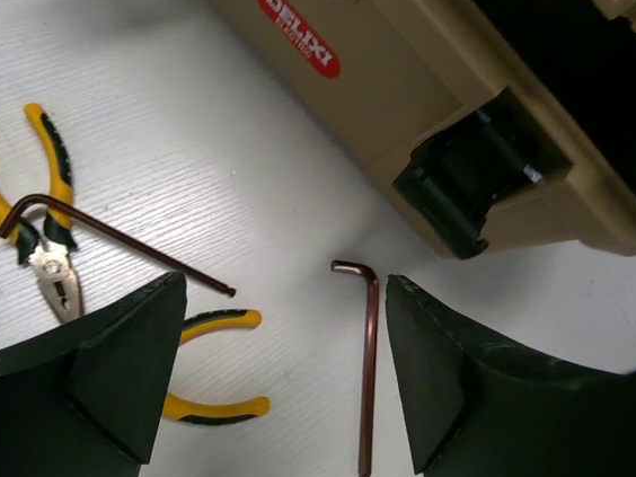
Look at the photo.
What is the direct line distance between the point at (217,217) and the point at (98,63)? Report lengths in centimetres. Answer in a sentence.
That's roughly 13.7 cm.

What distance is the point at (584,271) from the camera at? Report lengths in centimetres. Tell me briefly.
Close to 44.6 cm.

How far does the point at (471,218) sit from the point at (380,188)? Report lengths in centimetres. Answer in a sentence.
That's roughly 16.4 cm.

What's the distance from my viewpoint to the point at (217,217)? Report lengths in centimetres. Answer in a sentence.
I'd estimate 31.5 cm.

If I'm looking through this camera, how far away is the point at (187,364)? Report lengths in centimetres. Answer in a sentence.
It's 28.7 cm away.

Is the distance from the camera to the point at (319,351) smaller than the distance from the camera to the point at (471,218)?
No.

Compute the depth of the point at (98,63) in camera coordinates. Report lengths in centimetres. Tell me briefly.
About 30.4 cm.

